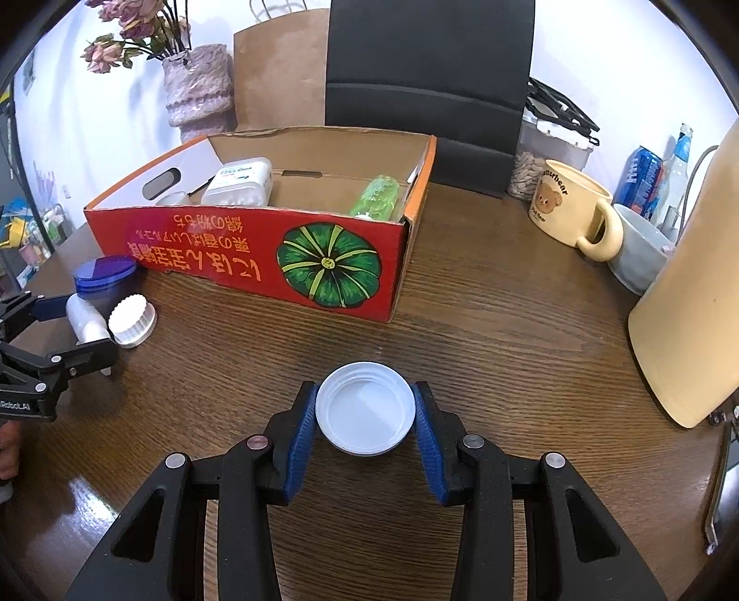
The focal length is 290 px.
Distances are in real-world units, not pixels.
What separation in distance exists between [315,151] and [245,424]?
31.4cm

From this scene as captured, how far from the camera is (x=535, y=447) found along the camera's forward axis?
118mm

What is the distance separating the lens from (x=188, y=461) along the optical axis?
0.202 ft

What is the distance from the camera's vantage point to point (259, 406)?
0.432 feet

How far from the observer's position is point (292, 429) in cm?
8.1

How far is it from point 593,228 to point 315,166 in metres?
0.343

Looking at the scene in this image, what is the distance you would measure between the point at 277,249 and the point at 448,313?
11.2 centimetres

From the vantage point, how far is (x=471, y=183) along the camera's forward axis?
0.321 meters

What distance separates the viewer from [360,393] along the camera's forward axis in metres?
0.113

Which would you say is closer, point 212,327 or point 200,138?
point 212,327

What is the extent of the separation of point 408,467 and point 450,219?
23.3 centimetres

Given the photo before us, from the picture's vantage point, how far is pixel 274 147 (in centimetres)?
31.3

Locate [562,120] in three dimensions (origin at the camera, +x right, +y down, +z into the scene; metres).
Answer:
(0.240, -0.234, 0.221)

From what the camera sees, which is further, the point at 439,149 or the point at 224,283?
the point at 439,149

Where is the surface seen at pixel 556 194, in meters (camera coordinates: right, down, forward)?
(0.206, -0.128, 0.236)

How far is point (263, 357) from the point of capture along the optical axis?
5.97 inches

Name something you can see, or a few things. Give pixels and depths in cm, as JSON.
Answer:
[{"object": "white lid", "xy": [366, 409], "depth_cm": 10.8}]

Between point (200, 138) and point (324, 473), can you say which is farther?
point (200, 138)
